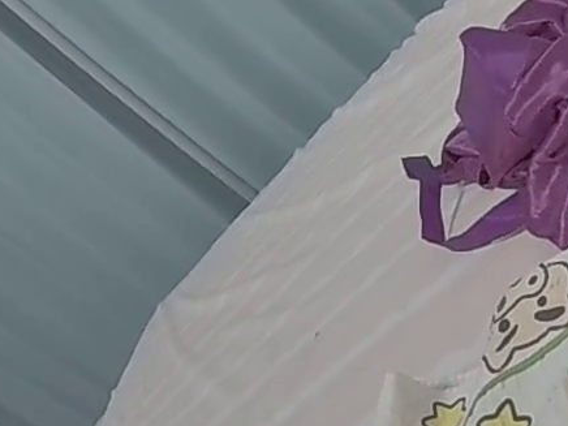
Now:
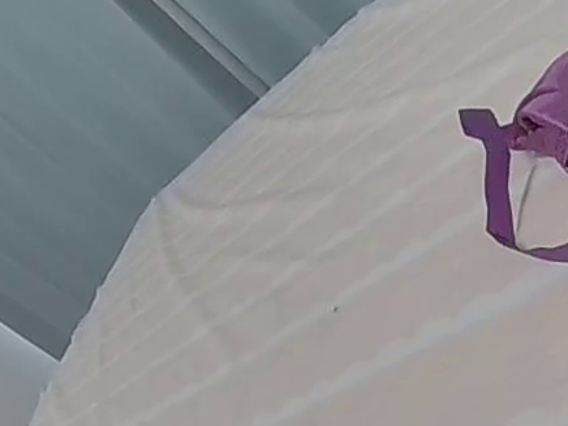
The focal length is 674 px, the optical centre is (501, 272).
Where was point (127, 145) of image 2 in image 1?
[129, 258]
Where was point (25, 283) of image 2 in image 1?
[37, 404]
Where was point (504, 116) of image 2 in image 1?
[436, 157]
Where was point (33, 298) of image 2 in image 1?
[46, 418]
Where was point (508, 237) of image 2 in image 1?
[438, 238]
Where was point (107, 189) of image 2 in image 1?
[113, 303]
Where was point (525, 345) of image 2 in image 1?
[452, 310]
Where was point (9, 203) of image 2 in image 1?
[20, 323]
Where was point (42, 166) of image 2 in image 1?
[50, 284]
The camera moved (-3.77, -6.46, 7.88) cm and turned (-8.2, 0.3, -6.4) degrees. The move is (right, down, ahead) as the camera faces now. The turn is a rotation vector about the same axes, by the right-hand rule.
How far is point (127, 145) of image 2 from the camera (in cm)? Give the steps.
Match in image 1: (129, 258)
Lens distortion: too large to triangulate
Depth ≈ 160.3 cm
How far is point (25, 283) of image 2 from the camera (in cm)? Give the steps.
Match in image 1: (37, 404)
Lens distortion: too large to triangulate
Depth ≈ 194.5 cm
